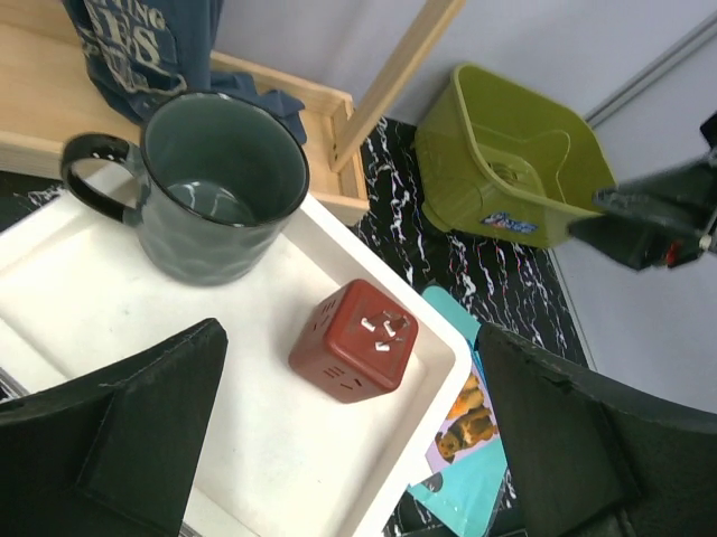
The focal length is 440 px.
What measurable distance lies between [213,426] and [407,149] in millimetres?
706

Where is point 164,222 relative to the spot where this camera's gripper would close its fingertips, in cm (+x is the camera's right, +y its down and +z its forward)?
(-9.9, -4.5, 7.5)

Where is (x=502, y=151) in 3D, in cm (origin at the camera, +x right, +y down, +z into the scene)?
(31.3, -26.7, 95.8)

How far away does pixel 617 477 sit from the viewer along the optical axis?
6.8cm

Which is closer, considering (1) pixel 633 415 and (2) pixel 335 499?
(1) pixel 633 415

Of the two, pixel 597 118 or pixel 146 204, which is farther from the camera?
pixel 597 118

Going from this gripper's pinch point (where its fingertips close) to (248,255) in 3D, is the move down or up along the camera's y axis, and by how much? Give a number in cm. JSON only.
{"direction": "up", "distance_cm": 2.9}

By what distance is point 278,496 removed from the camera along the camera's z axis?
0.258 metres

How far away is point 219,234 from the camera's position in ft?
0.727

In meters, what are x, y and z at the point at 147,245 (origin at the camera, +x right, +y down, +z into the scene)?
(-0.125, -0.016, 0.255)

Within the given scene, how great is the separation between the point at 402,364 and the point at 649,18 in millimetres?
839

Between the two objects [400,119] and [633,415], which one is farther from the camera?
[400,119]

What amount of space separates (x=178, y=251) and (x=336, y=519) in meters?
0.188

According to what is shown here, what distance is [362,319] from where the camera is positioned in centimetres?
26.5

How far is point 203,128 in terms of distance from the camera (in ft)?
0.837

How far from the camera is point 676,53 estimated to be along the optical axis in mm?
813

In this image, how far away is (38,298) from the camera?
0.794 ft

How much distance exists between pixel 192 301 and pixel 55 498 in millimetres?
223

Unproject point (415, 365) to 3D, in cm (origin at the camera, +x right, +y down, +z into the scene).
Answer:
(4.3, 7.3, 34.2)

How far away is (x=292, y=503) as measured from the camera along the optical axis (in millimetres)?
260

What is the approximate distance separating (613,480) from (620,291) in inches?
36.41

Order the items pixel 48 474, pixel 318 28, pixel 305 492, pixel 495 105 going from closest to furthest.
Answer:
pixel 48 474 → pixel 305 492 → pixel 318 28 → pixel 495 105

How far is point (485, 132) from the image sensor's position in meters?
0.914

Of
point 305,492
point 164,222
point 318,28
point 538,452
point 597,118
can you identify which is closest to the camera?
point 538,452

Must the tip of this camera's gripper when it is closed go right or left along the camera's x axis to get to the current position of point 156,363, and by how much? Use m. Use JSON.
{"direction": "left", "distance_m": 0.045}

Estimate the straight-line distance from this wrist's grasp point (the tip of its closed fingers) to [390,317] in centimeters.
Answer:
13.1

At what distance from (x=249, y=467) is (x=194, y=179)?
0.182m
